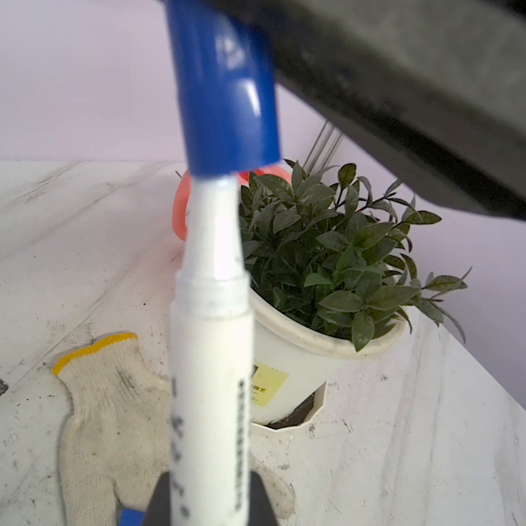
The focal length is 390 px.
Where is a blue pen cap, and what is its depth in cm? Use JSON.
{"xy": [220, 51], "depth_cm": 4.7}
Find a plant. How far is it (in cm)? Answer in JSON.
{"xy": [325, 239], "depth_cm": 23.5}
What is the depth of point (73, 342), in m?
0.342
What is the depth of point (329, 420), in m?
0.386
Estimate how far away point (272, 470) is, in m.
0.330
